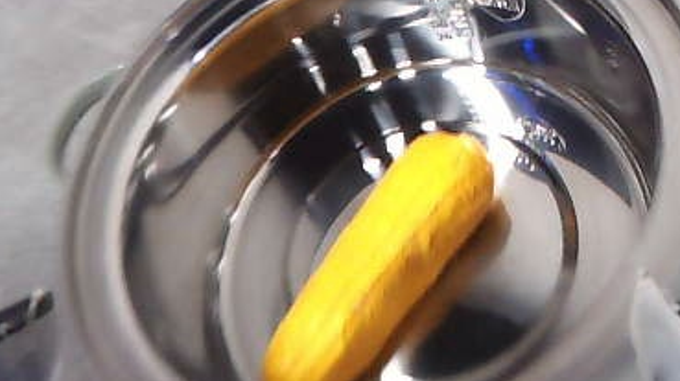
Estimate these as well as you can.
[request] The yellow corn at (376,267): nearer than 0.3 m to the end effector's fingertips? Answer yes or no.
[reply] yes
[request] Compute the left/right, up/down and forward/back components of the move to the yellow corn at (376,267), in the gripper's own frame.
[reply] The gripper should go 0.9 cm to the right, 8.5 cm down and 16.8 cm forward.
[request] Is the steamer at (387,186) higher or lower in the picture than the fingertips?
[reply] The steamer at (387,186) is higher in the picture.
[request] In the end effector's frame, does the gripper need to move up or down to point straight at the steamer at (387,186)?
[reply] In the tool frame, pointing straight at the steamer at (387,186) requires the gripper to move down.
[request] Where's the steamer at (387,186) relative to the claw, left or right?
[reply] I'm going with right.
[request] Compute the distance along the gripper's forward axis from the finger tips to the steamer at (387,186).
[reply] 19.6 cm.
